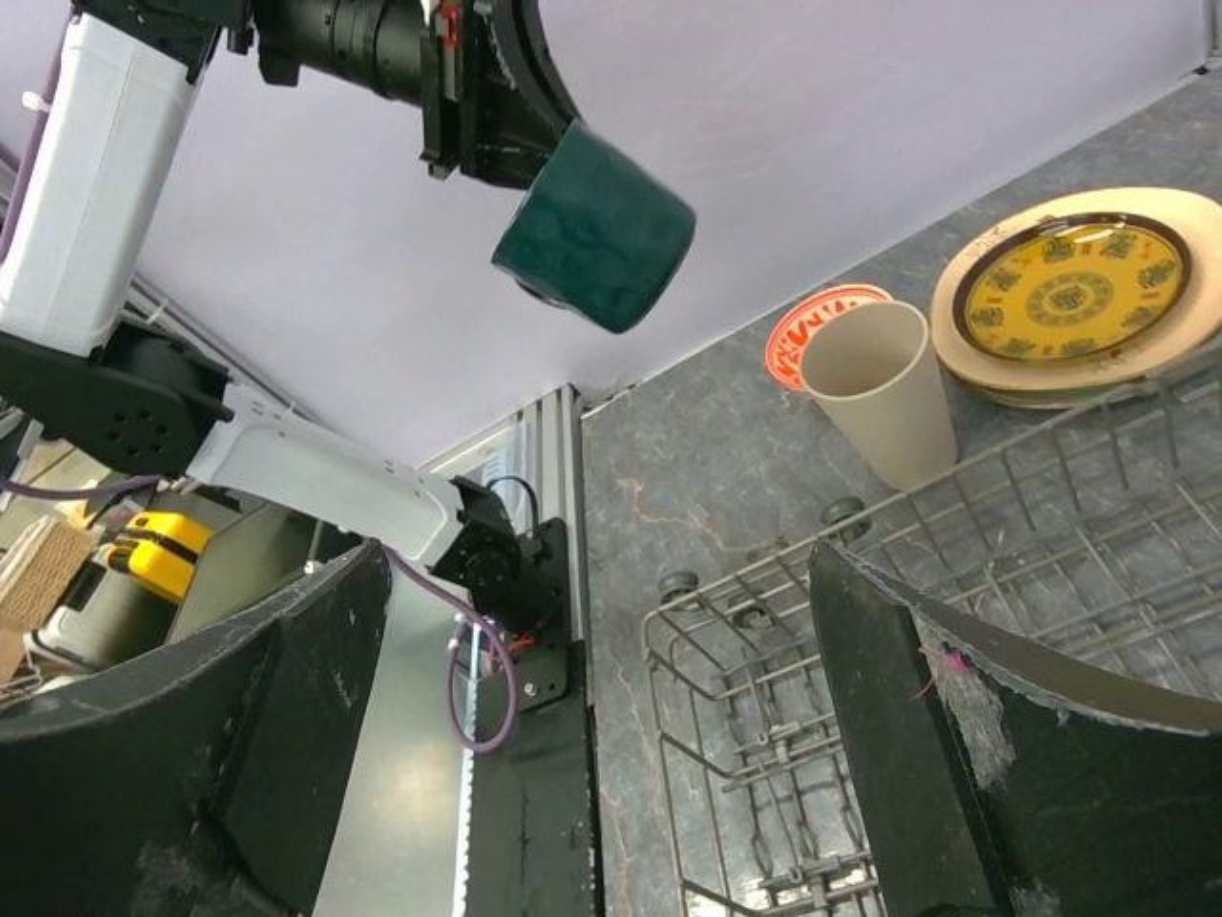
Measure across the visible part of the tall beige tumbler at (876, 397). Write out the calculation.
Physical size ≈ 7.8 cm
Edges: (825, 410), (942, 382)
Apparent size = sqrt((942 - 825)^2 + (410 - 382)^2) = 120 px
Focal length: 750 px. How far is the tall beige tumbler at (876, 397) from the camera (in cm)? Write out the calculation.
Distance = focal length * physical size / apparent size = 750 * 7.8 / 120 = 48.8 cm
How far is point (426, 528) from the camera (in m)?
0.57
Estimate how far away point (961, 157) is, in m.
0.75
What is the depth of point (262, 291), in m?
0.81
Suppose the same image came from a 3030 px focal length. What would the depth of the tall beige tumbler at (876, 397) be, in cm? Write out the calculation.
Distance = focal length * physical size / apparent size = 3030 * 7.8 / 120 = 196.9 cm
